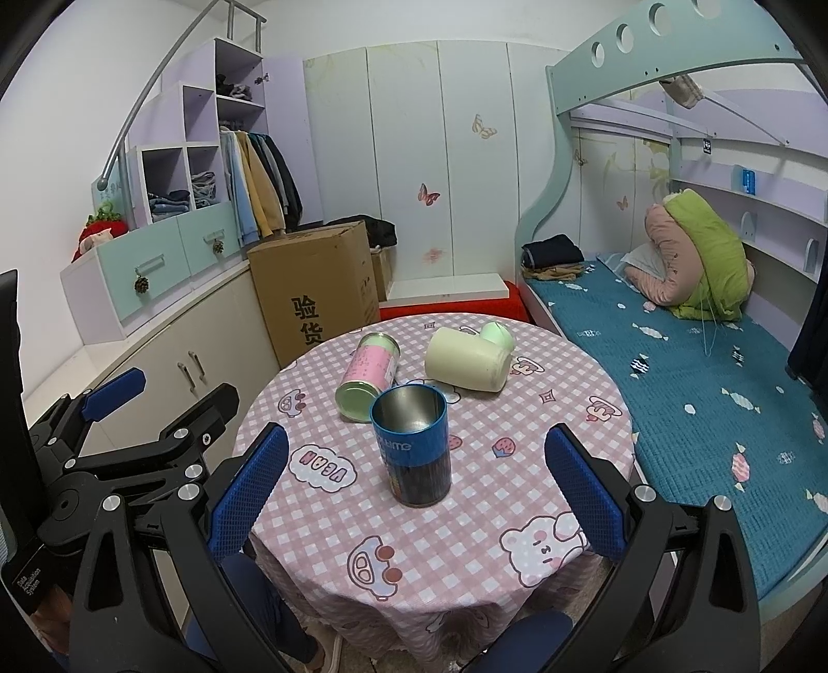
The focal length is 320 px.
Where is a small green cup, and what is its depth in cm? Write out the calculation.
Location: (497, 334)
Opposite edges: (483, 326), (513, 343)
Apparent size = √((513 - 483)² + (343 - 326)²) = 34 px
Actual size ≈ 5.3 cm
Depth = focal length · actual size / apparent size = 320 · 5.3 / 34 = 49.9 cm
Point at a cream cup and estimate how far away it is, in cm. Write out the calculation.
Location: (469, 360)
Opposite edges: (426, 350), (507, 371)
Apparent size = √((507 - 426)² + (371 - 350)²) = 84 px
Actual size ≈ 11.2 cm
Depth = focal length · actual size / apparent size = 320 · 11.2 / 84 = 42.7 cm
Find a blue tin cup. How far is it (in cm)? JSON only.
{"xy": [414, 445], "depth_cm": 24.5}
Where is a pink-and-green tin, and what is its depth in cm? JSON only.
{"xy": [369, 376], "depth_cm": 39.5}
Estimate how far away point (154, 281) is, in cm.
76.3
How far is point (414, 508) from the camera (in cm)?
28.7
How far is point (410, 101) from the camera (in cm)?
138.9
